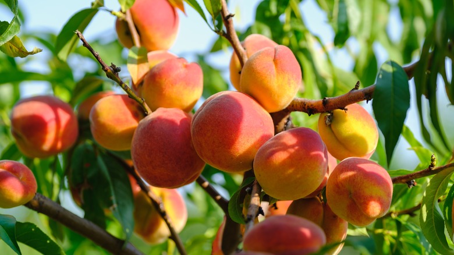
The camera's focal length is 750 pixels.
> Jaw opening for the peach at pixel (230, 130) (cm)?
Approx. 7.0 cm
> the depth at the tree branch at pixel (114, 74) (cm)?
Approx. 67.9 cm
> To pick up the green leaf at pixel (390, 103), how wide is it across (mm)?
Approx. 30 mm
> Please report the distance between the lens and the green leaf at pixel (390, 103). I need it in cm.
Approx. 60.1 cm
